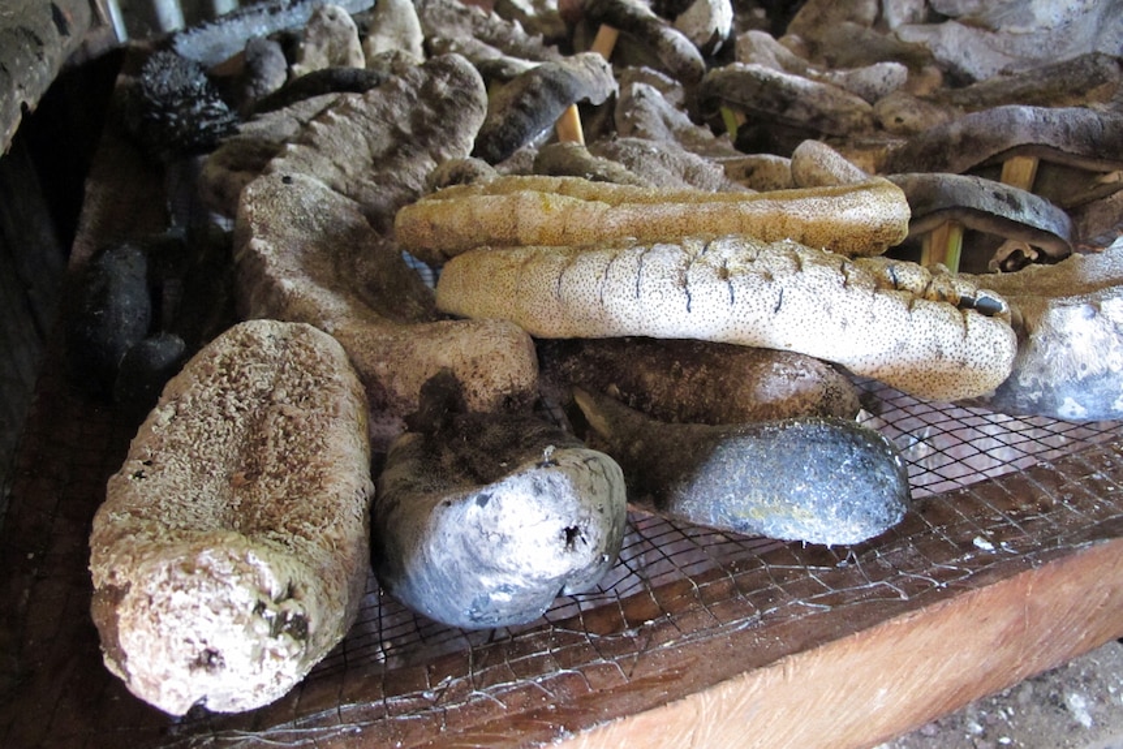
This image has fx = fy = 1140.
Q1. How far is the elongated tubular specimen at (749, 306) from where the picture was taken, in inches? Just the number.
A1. 20.0

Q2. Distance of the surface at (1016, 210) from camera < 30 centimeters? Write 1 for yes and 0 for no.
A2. 0

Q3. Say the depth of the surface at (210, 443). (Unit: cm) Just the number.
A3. 48.5

